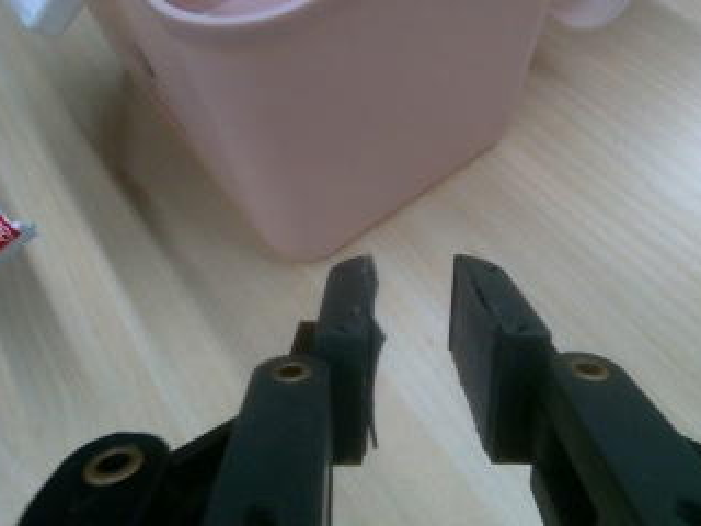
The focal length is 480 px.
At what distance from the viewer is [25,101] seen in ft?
0.963

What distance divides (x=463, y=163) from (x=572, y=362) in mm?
188

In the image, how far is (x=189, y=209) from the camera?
0.247m

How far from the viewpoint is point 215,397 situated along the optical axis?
200 millimetres

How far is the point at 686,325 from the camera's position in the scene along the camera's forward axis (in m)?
0.201

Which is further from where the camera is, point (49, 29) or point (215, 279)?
point (215, 279)

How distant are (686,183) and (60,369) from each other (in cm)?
31.2

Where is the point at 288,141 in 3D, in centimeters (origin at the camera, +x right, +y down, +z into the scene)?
(-2.0, -4.0, 15.7)

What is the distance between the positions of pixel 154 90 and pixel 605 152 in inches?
9.27

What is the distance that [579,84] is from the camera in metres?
0.273

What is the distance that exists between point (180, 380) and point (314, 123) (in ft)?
0.401

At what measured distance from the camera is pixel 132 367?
0.686 feet

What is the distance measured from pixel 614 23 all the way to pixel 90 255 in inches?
13.27

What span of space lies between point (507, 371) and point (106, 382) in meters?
0.188

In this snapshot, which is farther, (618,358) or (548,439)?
(618,358)

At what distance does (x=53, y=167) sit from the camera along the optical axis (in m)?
0.267

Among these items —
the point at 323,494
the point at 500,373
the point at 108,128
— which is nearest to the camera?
the point at 323,494

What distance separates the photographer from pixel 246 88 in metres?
0.133

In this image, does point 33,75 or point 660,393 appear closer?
point 660,393

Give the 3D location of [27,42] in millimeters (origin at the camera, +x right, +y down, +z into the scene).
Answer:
(-212, -145, 320)

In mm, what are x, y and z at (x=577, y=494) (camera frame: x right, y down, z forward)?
(30, 30, 61)

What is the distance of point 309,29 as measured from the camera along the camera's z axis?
0.127 meters

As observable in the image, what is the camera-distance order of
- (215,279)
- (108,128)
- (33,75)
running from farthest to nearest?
(33,75), (108,128), (215,279)
